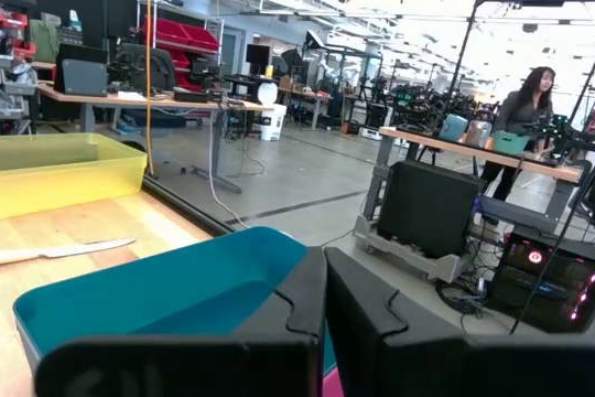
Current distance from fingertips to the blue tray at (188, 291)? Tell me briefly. Roughly 281 mm.
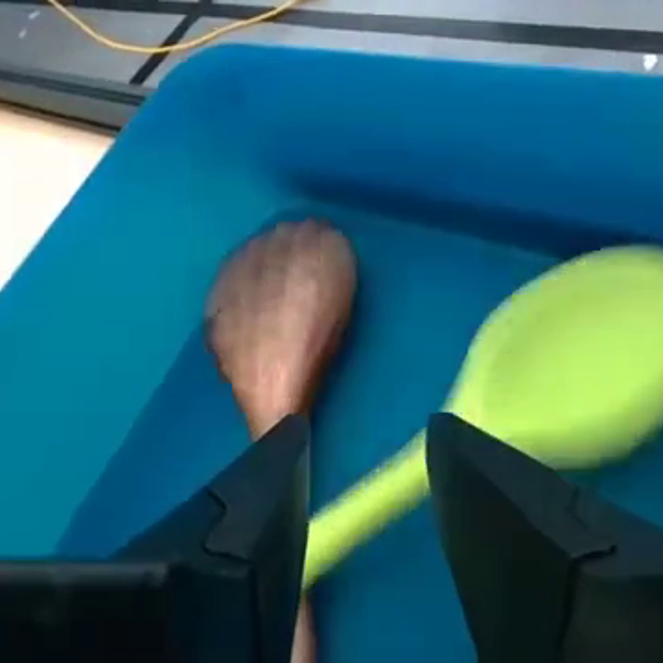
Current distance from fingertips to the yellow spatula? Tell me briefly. Roughly 79 mm.
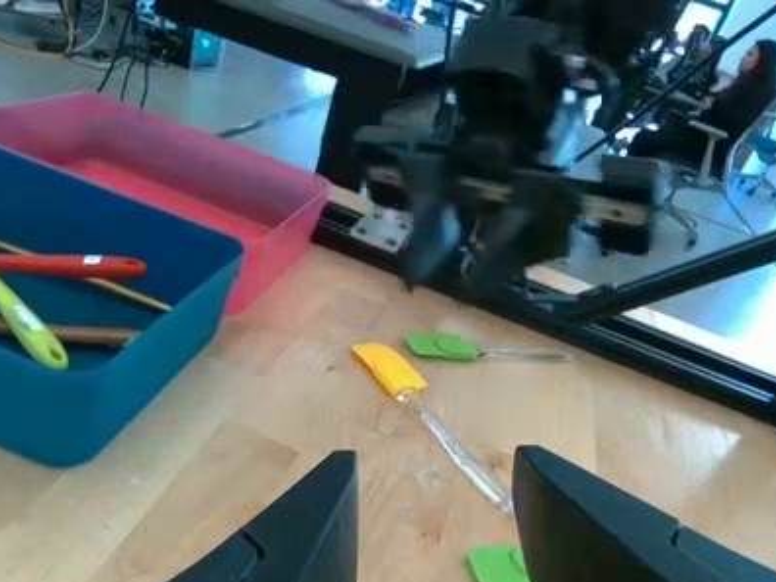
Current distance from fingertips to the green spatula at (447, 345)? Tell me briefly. Roughly 407 mm.
